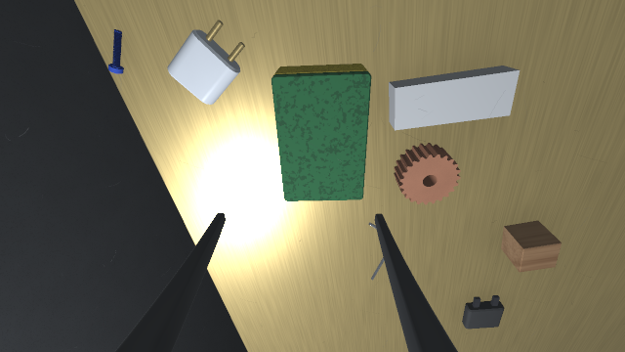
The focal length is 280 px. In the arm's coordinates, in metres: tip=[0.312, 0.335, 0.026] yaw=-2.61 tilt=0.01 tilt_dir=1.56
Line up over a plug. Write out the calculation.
Plug: pixel (205, 65)
Where the gripper would land: (303, 172)
Gap right in the picture ~ -0.068 m
Gap up in the picture ~ 0.076 m
Picture right, in the arm's axes = (cos(yaw), sin(yaw)) = (cos(-2.61), sin(-2.61)) = (-0.862, -0.507)
Picture up, in the arm's axes = (-sin(yaw), cos(yaw)) = (0.507, -0.862)
Move = gap right * picture right + gap up * picture up = -0.068 * (-0.862, -0.507) + 0.076 * (0.507, -0.862) = (0.097, -0.031) m
Target = tip + move = (0.312, 0.335) + (0.097, -0.031) = (0.409, 0.304) m
Length of the move = sqrt(0.097**2 + (-0.031)**2) = 0.102 m
Already lined up (within 0.02 m)? 0.102 >= 0.02, so no
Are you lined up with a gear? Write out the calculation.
Gear: pixel (425, 165)
Where the gripper would land: (303, 172)
Gap right in the picture ~ 0.100 m
Gap up in the picture ~ -0.001 m
Picture right, in the arm's axes = (cos(yaw), sin(yaw)) = (cos(-2.61), sin(-2.61)) = (-0.862, -0.507)
Picture up, in the arm's axes = (-sin(yaw), cos(yaw)) = (0.507, -0.862)
Move = gap right * picture right + gap up * picture up = 0.100 * (-0.862, -0.507) + (-0.001) * (0.507, -0.862) = (-0.087, -0.050) m
Target = tip + move = (0.312, 0.335) + (-0.087, -0.050) = (0.225, 0.285) m
Length of the move = sqrt((-0.087)**2 + (-0.050)**2) = 0.100 m
Lined up (within 0.02 m)? 0.100 >= 0.02, so no
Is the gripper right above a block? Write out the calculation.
Block: pixel (452, 97)
Where the gripper would land: (303, 172)
Gap right in the picture ~ 0.109 m
Gap up in the picture ~ 0.054 m
Picture right, in the arm's axes = (cos(yaw), sin(yaw)) = (cos(-2.61), sin(-2.61)) = (-0.862, -0.507)
Picture up, in the arm's axes = (-sin(yaw), cos(yaw)) = (0.507, -0.862)
Move = gap right * picture right + gap up * picture up = 0.109 * (-0.862, -0.507) + 0.054 * (0.507, -0.862) = (-0.067, -0.102) m
Target = tip + move = (0.312, 0.335) + (-0.067, -0.102) = (0.245, 0.233) m
Length of the move = sqrt((-0.067)**2 + (-0.102)**2) = 0.122 m
Lined up (within 0.02 m)? 0.122 >= 0.02, so no
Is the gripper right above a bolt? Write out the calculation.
Bolt: pixel (116, 54)
Where the gripper would land: (303, 172)
Gap right in the picture ~ -0.138 m
Gap up in the picture ~ 0.081 m
Picture right, in the arm's axes = (cos(yaw), sin(yaw)) = (cos(-2.61), sin(-2.61)) = (-0.862, -0.507)
Picture up, in the arm's axes = (-sin(yaw), cos(yaw)) = (0.507, -0.862)
Move = gap right * picture right + gap up * picture up = -0.138 * (-0.862, -0.507) + 0.081 * (0.507, -0.862) = (0.160, 0.000) m
Target = tip + move = (0.312, 0.335) + (0.160, 0.000) = (0.472, 0.335) m
Length of the move = sqrt(0.160**2 + 0.000**2) = 0.160 m
Lined up (within 0.02 m)? 0.160 >= 0.02, so no
